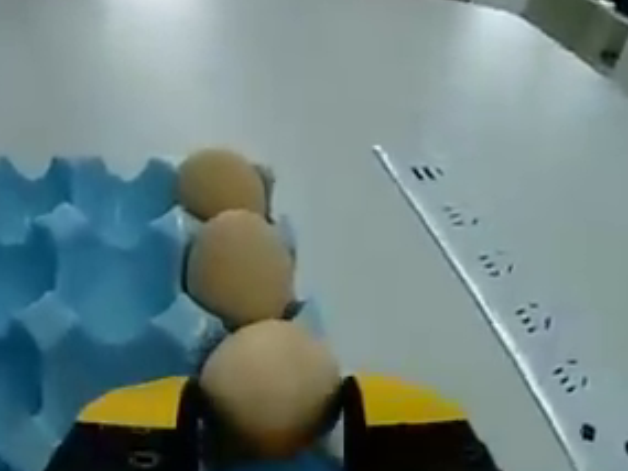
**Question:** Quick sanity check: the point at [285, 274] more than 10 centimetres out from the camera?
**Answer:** Yes

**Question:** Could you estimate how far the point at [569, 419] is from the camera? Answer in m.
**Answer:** I'd estimate 0.20 metres.

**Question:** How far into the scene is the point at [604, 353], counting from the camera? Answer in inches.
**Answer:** The depth is 9 inches.

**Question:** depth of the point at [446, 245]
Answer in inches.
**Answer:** The point at [446, 245] sits about 11 inches away.

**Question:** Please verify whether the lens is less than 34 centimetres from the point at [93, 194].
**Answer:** Yes

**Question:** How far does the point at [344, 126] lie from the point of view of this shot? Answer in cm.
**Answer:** 34 centimetres from the camera.

